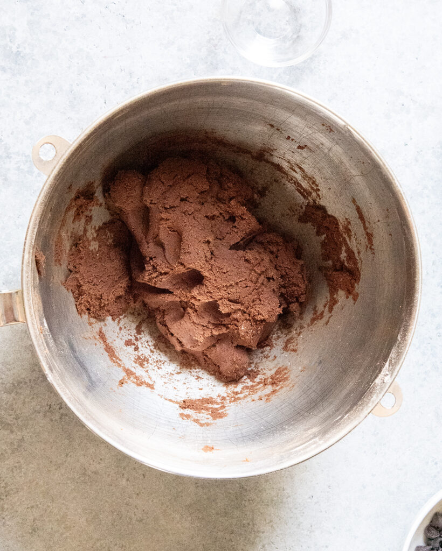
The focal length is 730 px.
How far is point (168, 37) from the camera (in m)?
0.481
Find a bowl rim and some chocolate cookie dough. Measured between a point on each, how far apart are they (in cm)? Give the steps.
Bowl rim: pixel (369, 395), depth: about 41.2 cm
Chocolate cookie dough: pixel (190, 261), depth: about 43.9 cm
Difference in the image plane: about 12.7 cm
Depth difference = 43.9 - 41.2 = 2.7 cm
Total distance = sqrt(difference in the image plane^2 + depth difference^2) = sqrt(12.7^2 + 2.7^2) = 13.0 cm
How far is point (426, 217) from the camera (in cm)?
49.8
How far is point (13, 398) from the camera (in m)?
0.482
